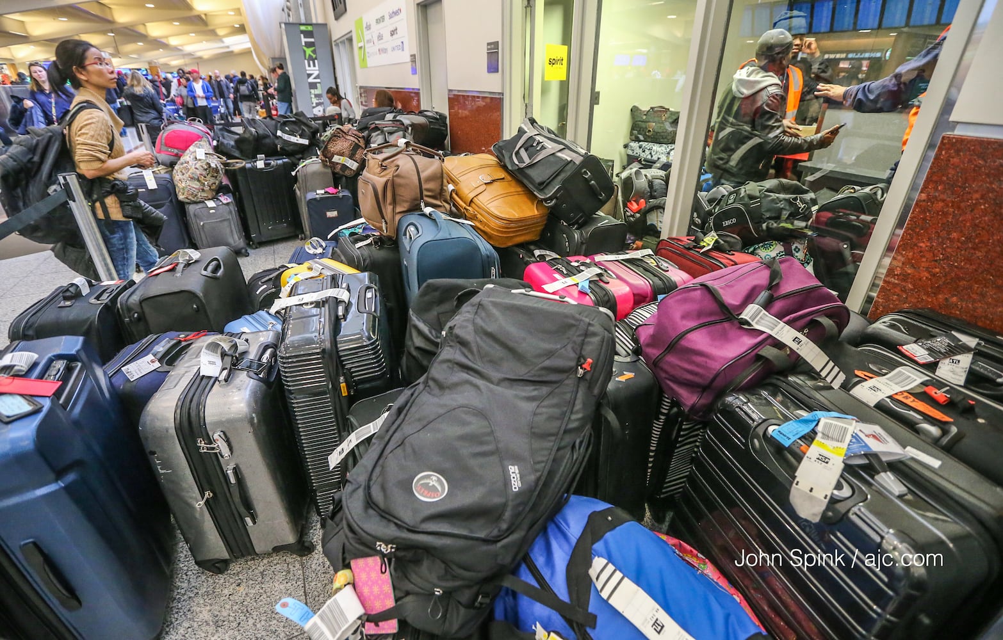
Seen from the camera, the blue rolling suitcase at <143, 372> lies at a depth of 1.55 meters.
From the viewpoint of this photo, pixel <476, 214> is 2.24 meters away.
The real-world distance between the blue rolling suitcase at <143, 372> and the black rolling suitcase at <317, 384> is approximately 0.53 meters.
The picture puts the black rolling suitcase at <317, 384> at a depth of 1.49 meters.
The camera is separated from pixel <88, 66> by 2.21 meters.
